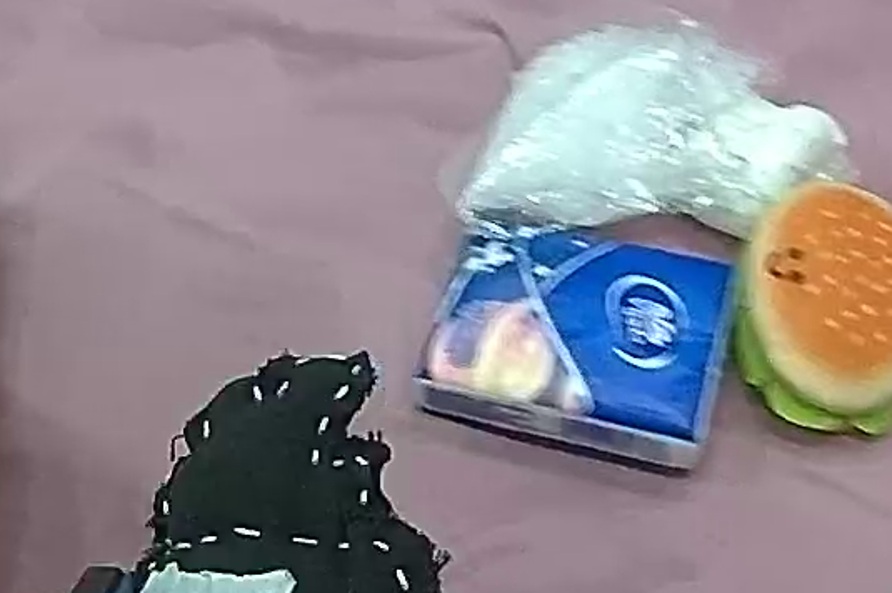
Which border of the frame, left or right, lies nearest the round orange-and-green plush burger?
Right.
If the blue tissue pack and the round orange-and-green plush burger traded places, would the round orange-and-green plush burger then be on the right or left of the blue tissue pack in the photo?
Left.
If the two vertical halves of the frame changed places, would the part of the black cloth at (275, 483) be found to the right of the centre line?
Yes.
Does a rightward nudge carry the black cloth at (275, 483) toward the centre or away from the centre of the image?
Toward the centre.
